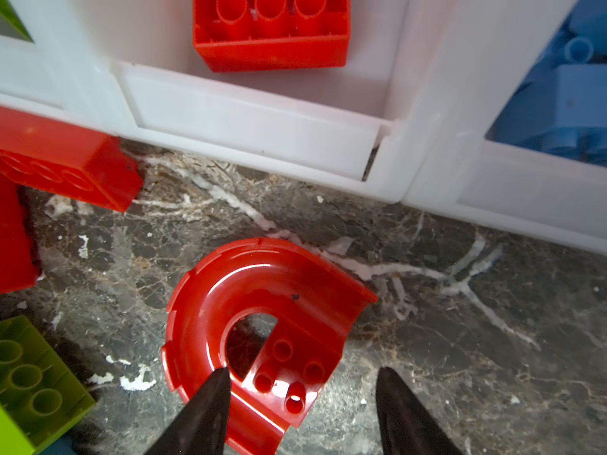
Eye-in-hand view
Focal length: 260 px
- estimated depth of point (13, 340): 5.3 inches
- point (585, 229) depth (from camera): 3.5 inches
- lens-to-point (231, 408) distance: 4.7 inches
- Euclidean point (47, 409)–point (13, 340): 1.6 inches
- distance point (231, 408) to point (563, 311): 6.4 inches
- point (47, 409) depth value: 4.9 inches
